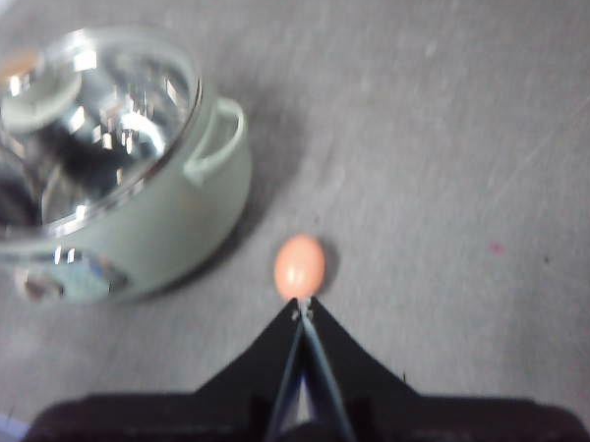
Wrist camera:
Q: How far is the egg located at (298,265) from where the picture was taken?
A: 36.6 centimetres.
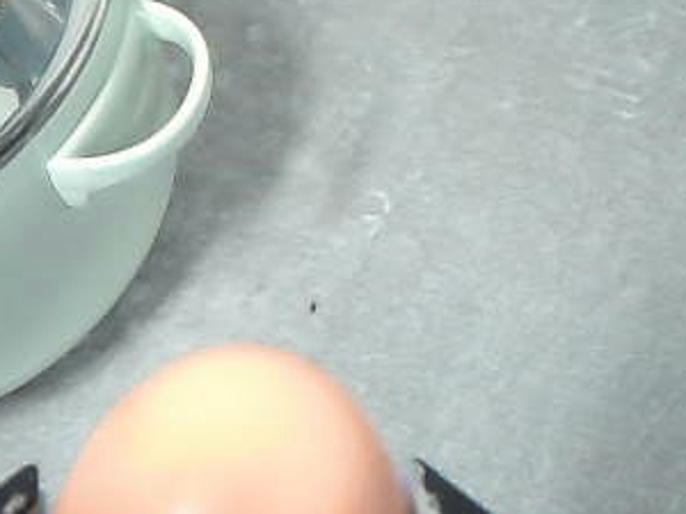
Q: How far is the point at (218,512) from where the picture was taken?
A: 9.9 centimetres.
